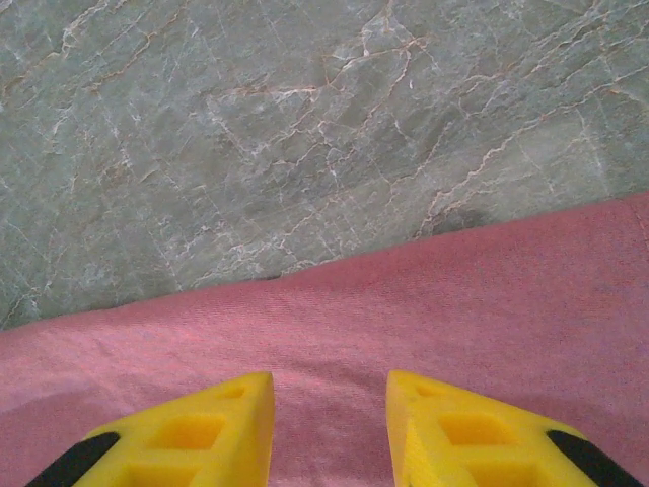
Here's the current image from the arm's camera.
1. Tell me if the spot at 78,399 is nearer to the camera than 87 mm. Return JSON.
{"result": false}
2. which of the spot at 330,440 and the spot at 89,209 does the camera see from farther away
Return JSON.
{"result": "spot at 89,209"}
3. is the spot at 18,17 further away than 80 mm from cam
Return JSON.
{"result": true}
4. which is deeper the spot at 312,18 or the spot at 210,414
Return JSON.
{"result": "spot at 312,18"}
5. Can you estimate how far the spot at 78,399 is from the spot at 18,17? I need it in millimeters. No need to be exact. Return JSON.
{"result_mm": 180}
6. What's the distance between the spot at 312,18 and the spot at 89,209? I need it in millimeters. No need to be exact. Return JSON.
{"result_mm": 125}
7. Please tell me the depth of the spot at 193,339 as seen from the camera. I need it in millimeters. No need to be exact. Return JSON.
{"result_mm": 151}
